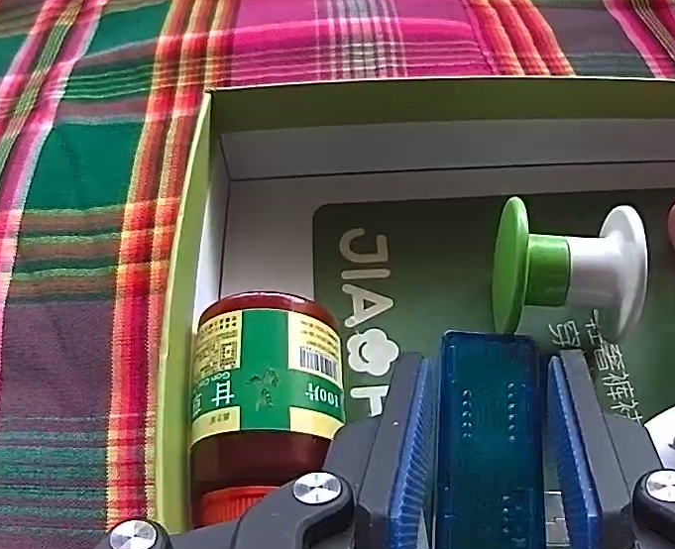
**Where along the depth axis is the point at (549, 221), counting from the camera, in cm? Digits only.**
16.8

**Give me the depth of the point at (117, 182). Give it in cm. Digits only.**
18.5

**how far is the point at (249, 130) from the point at (659, 528) in real life
Give it in cm. Digits only.**
13.9

**Is the point at (292, 337) less than 27 centimeters out from the lens?**
Yep

**Range to the point at (249, 130), in cm? Digits only.**
16.5

